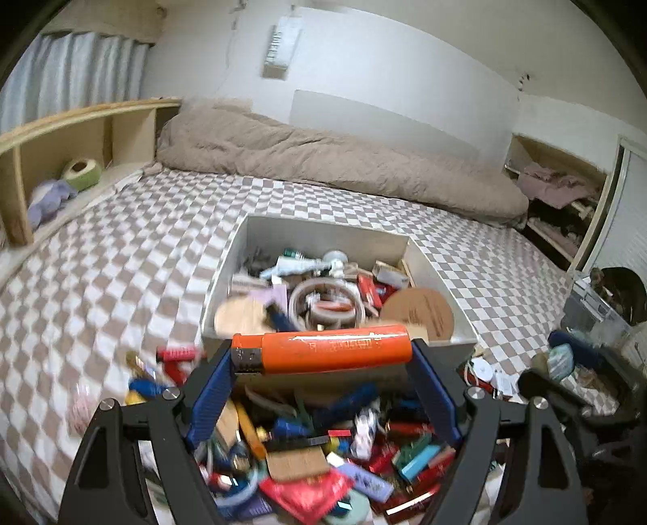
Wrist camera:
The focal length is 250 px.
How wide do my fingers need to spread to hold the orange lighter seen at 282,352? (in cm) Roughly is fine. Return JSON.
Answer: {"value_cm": 2}
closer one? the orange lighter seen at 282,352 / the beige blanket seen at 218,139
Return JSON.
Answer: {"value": "orange lighter"}
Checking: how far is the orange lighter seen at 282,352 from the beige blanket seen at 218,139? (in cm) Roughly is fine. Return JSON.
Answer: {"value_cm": 101}
